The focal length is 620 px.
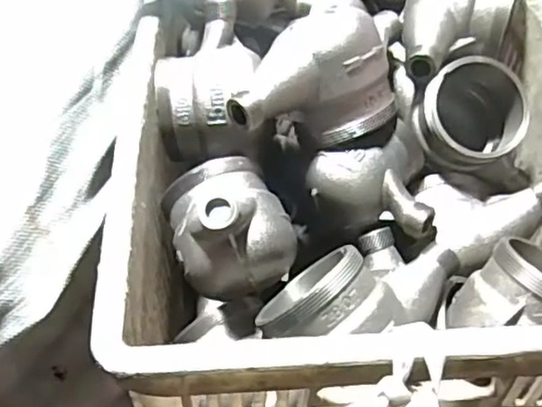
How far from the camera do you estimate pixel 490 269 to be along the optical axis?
15.70 inches

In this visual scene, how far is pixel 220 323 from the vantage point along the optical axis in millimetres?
423

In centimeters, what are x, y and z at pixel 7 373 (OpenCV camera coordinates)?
(-22.1, 14.2, 50.4)

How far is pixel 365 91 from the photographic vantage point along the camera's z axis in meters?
0.453

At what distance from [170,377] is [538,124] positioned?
381 mm

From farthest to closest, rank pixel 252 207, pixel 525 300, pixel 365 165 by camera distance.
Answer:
pixel 365 165
pixel 252 207
pixel 525 300

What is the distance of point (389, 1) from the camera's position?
0.574m

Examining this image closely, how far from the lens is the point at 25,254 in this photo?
0.486 meters

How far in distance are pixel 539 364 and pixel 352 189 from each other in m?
0.188

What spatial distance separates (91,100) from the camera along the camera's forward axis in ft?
1.759

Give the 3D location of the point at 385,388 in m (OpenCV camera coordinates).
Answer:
(0.053, 0.086, 0.282)

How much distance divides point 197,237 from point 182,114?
106mm

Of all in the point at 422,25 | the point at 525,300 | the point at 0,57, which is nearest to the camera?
the point at 525,300

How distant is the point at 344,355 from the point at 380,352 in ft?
0.057

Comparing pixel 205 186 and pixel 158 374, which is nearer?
pixel 158 374

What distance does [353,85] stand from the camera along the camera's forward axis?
446 millimetres

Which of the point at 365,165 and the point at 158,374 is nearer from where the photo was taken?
the point at 158,374

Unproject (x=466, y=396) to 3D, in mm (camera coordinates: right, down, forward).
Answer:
(108, 107, 338)

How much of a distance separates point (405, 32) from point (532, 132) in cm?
13.2

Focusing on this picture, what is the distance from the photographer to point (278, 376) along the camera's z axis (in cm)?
30.7

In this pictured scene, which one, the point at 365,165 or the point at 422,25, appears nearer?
the point at 365,165

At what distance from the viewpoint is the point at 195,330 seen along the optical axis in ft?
1.375

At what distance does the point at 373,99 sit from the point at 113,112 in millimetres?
226
